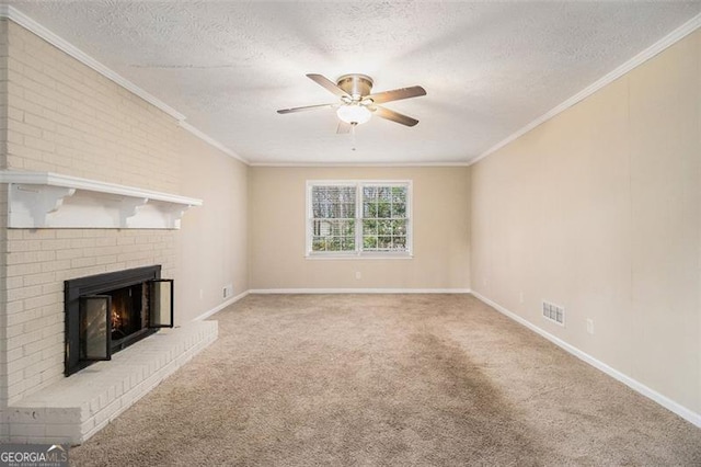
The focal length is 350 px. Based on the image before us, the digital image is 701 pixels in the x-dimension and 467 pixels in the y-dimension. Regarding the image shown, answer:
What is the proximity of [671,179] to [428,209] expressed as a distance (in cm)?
448

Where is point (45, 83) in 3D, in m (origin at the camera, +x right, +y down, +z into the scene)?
(-2.01, -0.98, 2.33)

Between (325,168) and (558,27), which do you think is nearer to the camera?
(558,27)

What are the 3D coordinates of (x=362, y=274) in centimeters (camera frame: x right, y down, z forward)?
(22, 80, 686)

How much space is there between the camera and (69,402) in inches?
82.8

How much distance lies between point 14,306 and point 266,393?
1.67 metres

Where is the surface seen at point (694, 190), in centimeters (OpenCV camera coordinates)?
(217, -27, 223)

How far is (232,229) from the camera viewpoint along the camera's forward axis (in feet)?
19.7

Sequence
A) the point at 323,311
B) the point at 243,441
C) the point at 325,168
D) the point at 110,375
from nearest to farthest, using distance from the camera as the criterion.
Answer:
the point at 243,441, the point at 110,375, the point at 323,311, the point at 325,168

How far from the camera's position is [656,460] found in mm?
1895

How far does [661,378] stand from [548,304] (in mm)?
1510

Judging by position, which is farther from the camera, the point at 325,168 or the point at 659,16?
the point at 325,168

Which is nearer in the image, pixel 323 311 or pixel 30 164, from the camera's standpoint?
pixel 30 164

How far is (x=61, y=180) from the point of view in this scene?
2088 millimetres

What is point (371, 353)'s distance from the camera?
3.54m

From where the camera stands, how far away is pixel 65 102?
2488mm

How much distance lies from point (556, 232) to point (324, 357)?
9.09ft

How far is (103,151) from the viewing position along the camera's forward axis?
2.85m

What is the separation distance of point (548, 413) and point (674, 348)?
96 centimetres

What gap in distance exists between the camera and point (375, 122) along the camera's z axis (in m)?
4.21

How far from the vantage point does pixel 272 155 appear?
601cm

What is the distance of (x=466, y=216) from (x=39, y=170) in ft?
20.4

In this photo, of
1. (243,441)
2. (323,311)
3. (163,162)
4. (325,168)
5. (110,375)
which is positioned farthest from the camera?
(325,168)
